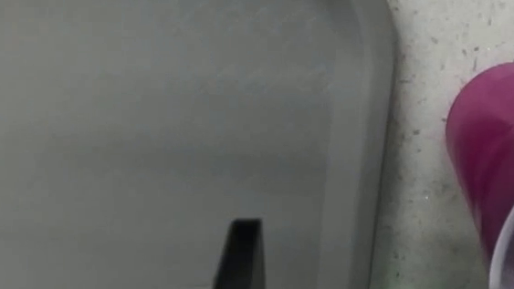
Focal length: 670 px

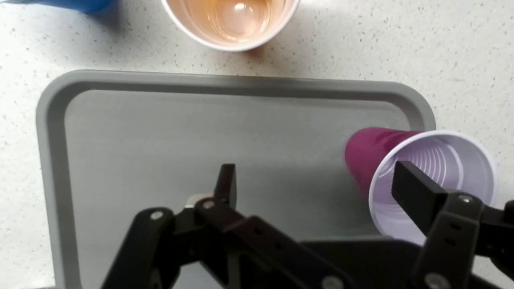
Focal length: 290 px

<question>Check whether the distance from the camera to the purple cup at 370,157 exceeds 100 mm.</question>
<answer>Yes.</answer>
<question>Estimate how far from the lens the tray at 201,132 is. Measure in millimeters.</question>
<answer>319</answer>
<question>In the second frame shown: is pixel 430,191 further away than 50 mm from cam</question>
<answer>Yes.</answer>
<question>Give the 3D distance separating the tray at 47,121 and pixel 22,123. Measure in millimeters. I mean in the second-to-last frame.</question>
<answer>9</answer>
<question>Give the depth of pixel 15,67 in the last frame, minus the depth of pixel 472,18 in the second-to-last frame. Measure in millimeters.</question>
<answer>42</answer>
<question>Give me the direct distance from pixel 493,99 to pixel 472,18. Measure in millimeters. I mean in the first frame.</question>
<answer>53</answer>
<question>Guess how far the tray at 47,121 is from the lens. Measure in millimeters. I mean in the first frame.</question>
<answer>273</answer>
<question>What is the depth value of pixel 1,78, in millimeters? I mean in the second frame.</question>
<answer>306</answer>
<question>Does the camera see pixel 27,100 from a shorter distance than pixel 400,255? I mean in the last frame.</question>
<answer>No.</answer>
